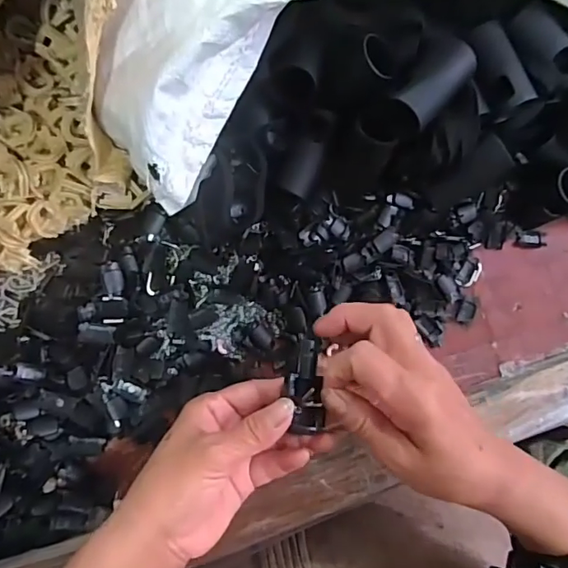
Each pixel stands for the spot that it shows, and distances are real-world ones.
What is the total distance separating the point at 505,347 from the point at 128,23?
0.352 meters

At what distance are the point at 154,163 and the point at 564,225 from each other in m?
0.333

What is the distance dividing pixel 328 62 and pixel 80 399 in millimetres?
283

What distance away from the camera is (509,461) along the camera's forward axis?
10.83 inches

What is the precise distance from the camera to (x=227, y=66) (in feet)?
0.967

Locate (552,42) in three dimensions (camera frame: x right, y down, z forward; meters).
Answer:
(0.181, -0.162, 0.336)

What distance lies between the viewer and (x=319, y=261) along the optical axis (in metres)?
0.363

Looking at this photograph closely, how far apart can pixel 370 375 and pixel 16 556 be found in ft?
0.875

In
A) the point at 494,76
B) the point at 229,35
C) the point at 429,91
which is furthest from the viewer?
the point at 494,76

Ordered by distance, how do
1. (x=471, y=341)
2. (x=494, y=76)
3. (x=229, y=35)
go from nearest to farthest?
(x=229, y=35)
(x=494, y=76)
(x=471, y=341)

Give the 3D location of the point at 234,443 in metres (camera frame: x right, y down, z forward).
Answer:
(-0.027, 0.086, 0.269)

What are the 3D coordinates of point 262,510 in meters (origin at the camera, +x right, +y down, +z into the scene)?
(-0.015, 0.156, 0.344)

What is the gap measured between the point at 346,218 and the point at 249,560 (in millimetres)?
256

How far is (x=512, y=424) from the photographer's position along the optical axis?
0.375 m

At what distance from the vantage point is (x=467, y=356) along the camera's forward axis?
0.396 metres

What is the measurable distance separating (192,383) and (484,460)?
20.0cm

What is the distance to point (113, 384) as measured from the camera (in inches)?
13.78

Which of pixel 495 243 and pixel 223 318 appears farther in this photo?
pixel 495 243

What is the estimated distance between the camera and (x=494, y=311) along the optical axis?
40.3 centimetres

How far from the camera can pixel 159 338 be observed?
0.357 metres

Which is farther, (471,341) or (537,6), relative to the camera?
(471,341)

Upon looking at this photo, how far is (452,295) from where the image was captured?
0.395m

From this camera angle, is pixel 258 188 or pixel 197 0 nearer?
pixel 197 0
